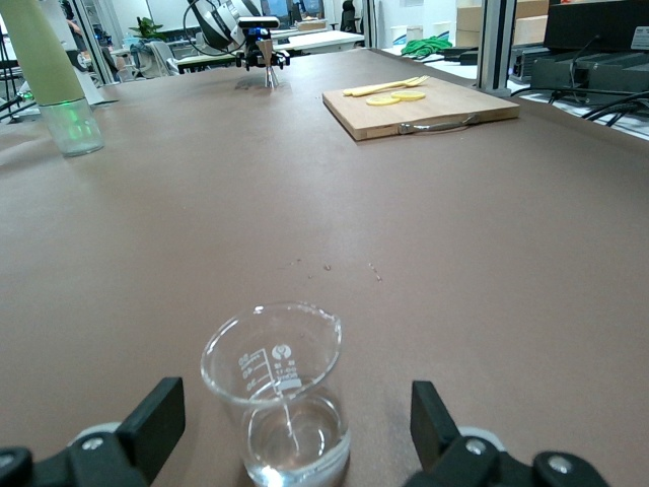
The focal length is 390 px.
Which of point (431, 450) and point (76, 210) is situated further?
point (76, 210)

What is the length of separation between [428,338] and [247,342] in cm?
9.3

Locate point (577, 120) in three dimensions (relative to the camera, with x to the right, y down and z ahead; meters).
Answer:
(0.330, -0.164, 0.511)

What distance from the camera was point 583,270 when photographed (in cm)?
24.1

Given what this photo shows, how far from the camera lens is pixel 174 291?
271 millimetres

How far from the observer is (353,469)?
152mm

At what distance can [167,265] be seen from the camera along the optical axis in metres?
0.303

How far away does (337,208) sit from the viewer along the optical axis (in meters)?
0.357

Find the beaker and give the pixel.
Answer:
(276, 392)

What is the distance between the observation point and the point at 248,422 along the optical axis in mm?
174

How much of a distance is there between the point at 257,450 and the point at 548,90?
2.301ft

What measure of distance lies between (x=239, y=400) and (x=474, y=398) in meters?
0.102

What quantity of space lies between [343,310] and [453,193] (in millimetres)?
186

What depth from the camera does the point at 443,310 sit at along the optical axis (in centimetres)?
22.4

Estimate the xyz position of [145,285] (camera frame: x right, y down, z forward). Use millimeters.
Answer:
(-131, 29, 282)

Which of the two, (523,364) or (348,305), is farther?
(348,305)

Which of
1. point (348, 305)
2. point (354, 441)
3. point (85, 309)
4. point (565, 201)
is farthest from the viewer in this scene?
point (565, 201)

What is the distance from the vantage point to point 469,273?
0.251 meters
